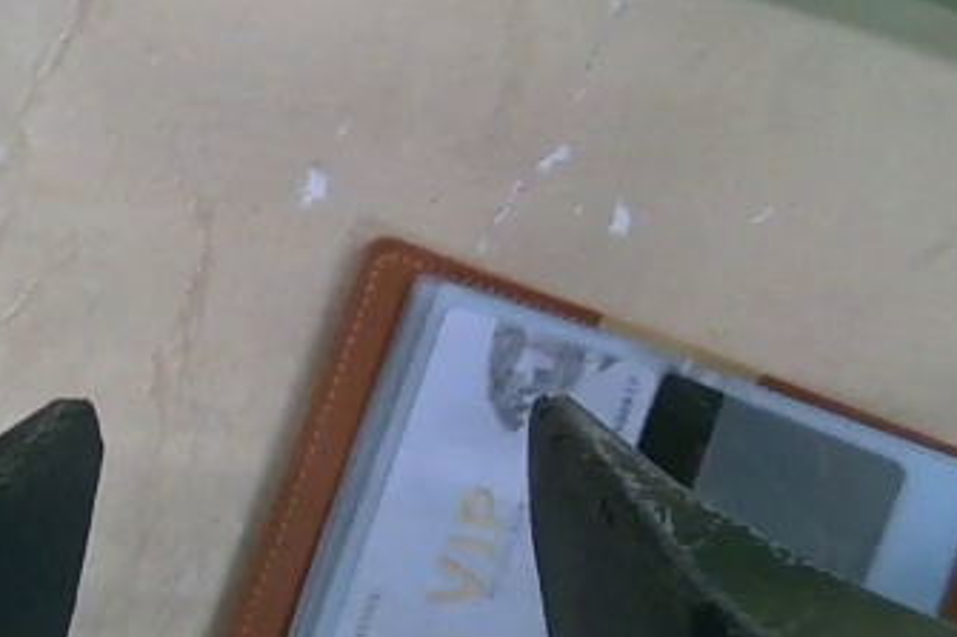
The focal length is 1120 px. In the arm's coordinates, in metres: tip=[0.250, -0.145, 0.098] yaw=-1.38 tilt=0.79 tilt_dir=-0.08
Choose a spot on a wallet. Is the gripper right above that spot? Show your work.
Wallet: pixel (829, 481)
Spot straight below the gripper: (219, 325)
Gap right in the image ≈ 0.125 m
Gap up in the image ≈ -0.034 m
Image right, in the arm's axes = (cos(yaw), sin(yaw)) = (cos(-1.38), sin(-1.38)) = (0.190, -0.982)
Image up, in the arm's axes = (-sin(yaw), cos(yaw)) = (0.982, 0.190)
Move = gap right * image right + gap up * image up = 0.125 * (0.190, -0.982) + (-0.034) * (0.982, 0.190) = (-0.010, -0.129) m
Target = tip + move = (0.250, -0.145) + (-0.010, -0.129) = (0.240, -0.274) m
Distance to move = sqrt((-0.010)^2 + (-0.129)^2) = 0.129 m
Lined up (within 0.02 m)? 0.129 >= 0.02, so no
